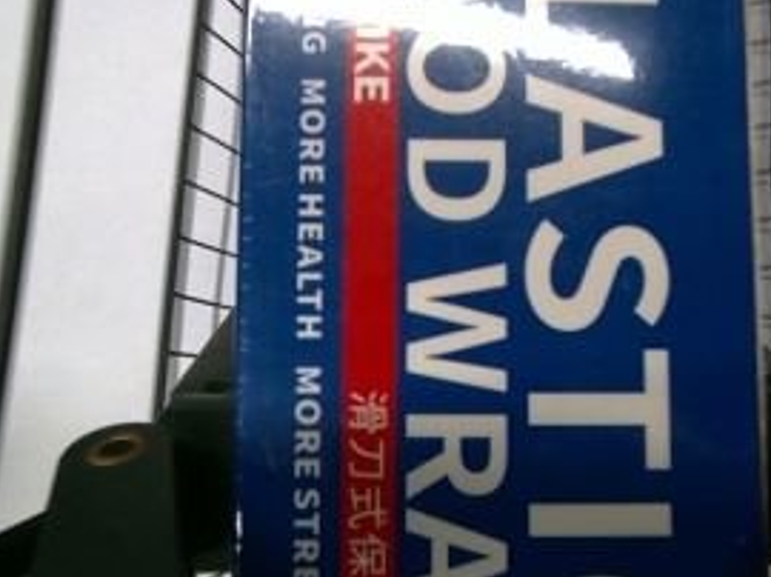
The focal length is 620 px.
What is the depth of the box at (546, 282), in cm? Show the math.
Physical span ≈ 4.7 cm
Edges: (238, 282), (755, 282)
Span in pixels = 755 − 238 = 517 px
Distance from the camera = focal length × physical span ÷ span in pixels = 620 × 4.7 ÷ 517 = 5.6 cm
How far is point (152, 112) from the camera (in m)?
0.248
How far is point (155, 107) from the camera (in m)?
0.247
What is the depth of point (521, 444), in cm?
5.5
